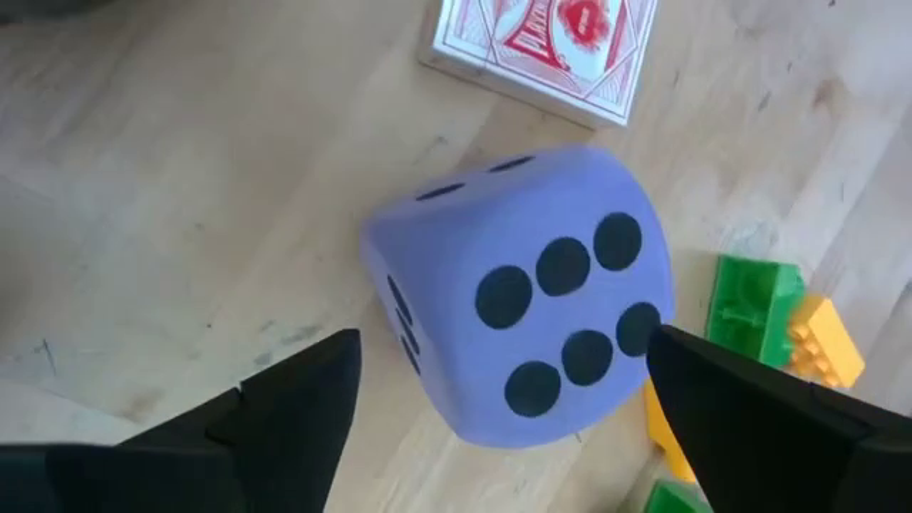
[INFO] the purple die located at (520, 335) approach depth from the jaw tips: 1.4 cm
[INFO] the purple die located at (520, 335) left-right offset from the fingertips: right by 0.6 cm
